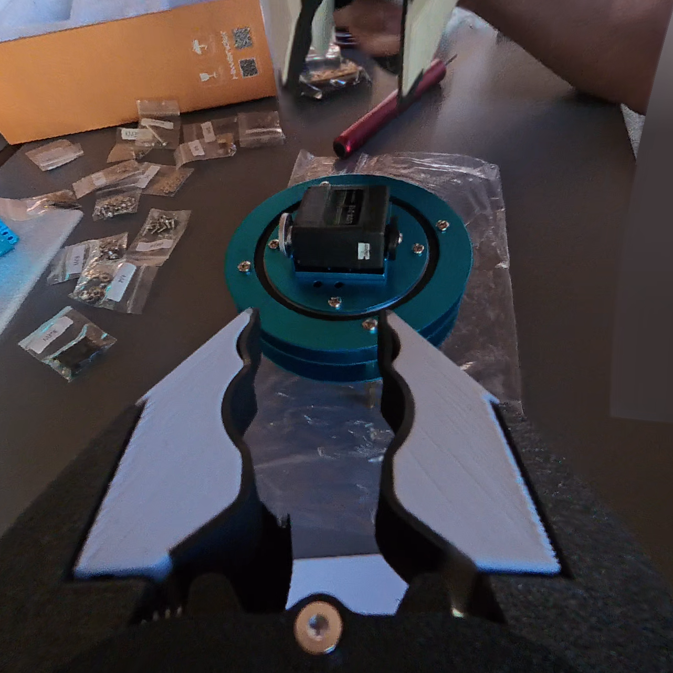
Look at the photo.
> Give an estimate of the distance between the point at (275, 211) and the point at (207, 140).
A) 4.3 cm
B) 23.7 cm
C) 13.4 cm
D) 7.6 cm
B
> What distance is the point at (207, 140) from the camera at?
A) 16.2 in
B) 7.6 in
A
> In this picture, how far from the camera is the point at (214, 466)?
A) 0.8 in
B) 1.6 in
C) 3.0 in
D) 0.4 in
C
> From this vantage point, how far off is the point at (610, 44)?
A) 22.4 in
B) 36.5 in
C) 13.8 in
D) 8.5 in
C
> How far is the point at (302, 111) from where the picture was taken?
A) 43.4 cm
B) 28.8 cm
A
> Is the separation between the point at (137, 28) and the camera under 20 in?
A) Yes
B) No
A
